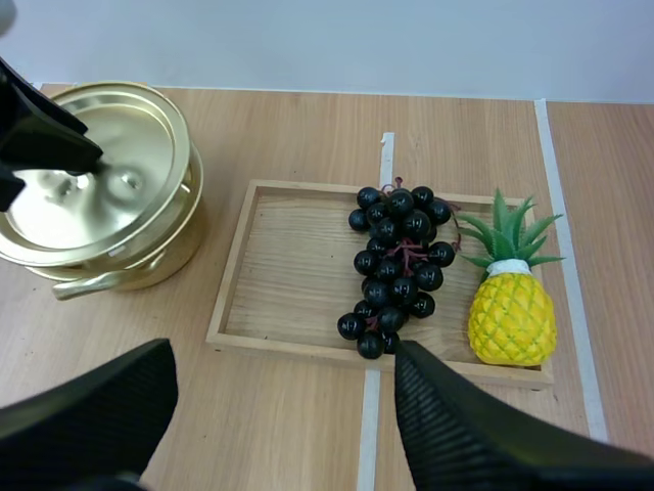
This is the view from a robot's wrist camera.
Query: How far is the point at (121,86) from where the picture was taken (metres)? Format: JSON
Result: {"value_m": 0.339}
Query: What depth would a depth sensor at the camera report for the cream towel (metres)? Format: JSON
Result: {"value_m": null}
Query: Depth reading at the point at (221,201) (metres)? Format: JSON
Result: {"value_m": 0.404}
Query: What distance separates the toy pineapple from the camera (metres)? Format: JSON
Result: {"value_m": 0.265}
